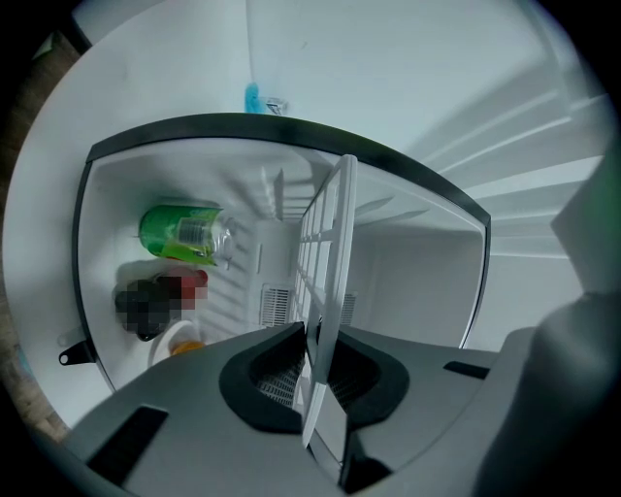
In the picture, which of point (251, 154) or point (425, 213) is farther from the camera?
point (425, 213)

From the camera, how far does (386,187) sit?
0.085 metres

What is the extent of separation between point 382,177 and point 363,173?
13mm

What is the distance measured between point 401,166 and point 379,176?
1.9 cm

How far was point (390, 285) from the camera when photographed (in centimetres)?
25.6

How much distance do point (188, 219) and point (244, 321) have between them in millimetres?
226

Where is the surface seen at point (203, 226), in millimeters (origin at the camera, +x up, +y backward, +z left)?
(22, -117, 98)

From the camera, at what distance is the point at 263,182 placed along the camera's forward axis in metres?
0.101

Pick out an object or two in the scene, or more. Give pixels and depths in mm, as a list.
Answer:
- green can (179, 234): 113 mm

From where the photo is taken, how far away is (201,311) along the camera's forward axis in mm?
240

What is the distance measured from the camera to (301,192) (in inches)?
5.04

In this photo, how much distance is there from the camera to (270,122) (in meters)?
0.061

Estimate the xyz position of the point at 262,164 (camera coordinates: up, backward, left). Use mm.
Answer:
(51, -77, 28)

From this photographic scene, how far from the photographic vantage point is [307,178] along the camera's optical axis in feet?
0.314

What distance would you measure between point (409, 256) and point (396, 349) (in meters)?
0.204

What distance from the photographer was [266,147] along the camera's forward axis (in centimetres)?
6.3

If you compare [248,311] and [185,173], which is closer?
[185,173]

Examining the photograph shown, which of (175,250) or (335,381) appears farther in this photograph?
(175,250)
